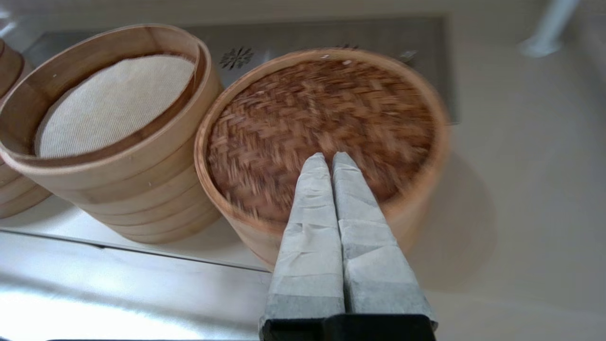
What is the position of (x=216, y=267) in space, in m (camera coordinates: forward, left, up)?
(0.442, 0.128, -0.140)

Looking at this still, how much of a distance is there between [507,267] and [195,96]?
45.1 cm

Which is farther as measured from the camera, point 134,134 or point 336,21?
point 336,21

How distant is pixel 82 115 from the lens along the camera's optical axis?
42.8 cm

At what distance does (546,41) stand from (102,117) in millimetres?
776

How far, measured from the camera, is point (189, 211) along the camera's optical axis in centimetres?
44.8

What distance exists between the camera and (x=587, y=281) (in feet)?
1.192

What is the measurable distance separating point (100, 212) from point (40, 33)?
91.4 centimetres

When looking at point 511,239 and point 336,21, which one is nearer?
point 511,239

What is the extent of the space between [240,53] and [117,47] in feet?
1.057

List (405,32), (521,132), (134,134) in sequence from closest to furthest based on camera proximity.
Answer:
(134,134), (521,132), (405,32)

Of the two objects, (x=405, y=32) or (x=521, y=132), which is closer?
(x=521, y=132)

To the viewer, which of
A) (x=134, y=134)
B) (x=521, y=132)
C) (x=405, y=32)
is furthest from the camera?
(x=405, y=32)

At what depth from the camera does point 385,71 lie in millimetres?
369

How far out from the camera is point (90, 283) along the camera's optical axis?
0.473 meters

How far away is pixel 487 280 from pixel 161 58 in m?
0.550

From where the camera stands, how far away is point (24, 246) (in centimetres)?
53.9

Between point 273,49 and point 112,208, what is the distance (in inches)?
20.14

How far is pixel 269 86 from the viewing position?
1.291 ft

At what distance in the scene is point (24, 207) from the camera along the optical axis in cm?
55.7

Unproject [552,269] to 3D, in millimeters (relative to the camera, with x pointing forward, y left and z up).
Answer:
(376, -310, -122)

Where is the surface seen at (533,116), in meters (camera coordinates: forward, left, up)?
(0.506, -0.384, 0.093)

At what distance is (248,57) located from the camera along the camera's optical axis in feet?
2.401
